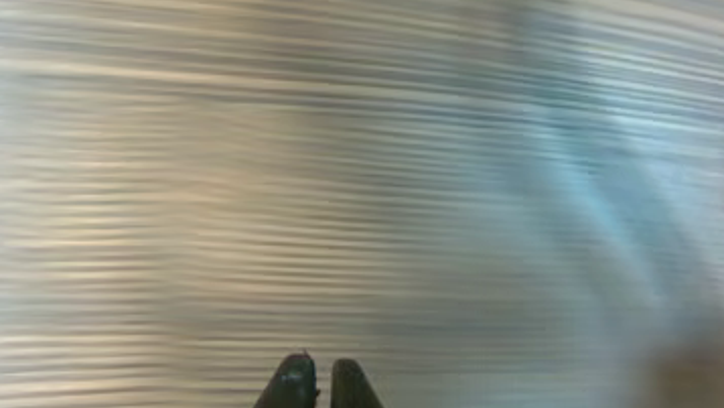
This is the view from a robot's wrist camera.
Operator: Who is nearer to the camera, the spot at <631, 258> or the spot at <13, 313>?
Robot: The spot at <13, 313>.
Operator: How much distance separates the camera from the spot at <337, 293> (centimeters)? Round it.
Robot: 15 centimetres.
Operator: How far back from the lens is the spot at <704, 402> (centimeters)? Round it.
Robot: 20 centimetres.
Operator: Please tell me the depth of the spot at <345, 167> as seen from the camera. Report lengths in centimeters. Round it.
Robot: 15 centimetres.
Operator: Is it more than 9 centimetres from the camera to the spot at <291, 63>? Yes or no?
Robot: Yes.
